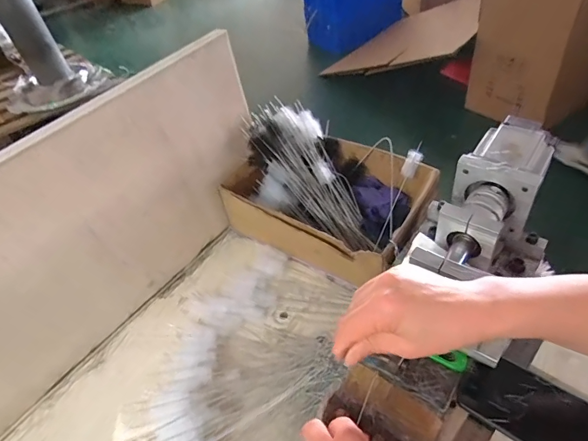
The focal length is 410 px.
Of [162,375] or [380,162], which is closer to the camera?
[162,375]

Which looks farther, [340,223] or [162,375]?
[340,223]

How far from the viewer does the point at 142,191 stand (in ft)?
1.767

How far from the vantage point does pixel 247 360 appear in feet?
1.683

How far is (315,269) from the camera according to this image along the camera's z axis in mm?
600

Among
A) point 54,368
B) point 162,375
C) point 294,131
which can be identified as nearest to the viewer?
point 162,375

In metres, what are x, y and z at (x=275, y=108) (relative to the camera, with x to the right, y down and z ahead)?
(-0.028, -0.176, 0.643)

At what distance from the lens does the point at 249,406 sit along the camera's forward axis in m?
0.464

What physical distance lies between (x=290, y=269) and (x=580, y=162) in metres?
1.577

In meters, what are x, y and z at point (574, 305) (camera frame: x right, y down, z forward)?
(0.210, 0.063, 0.290)

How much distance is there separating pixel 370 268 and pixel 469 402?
0.181 meters

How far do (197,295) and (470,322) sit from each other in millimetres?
395

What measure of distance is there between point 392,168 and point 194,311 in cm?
35.6

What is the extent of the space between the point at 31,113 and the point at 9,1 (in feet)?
1.810

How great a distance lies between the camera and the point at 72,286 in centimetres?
52.0

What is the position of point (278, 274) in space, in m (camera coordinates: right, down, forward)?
(-0.022, 0.078, 0.591)

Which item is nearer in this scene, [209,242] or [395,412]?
[395,412]

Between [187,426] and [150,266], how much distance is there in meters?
0.237

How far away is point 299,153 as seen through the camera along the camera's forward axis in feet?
2.051

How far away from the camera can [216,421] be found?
1.453 feet

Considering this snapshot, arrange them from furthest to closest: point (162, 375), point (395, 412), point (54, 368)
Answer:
1. point (54, 368)
2. point (162, 375)
3. point (395, 412)

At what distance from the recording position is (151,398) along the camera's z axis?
1.499 ft

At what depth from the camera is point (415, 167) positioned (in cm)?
58.0
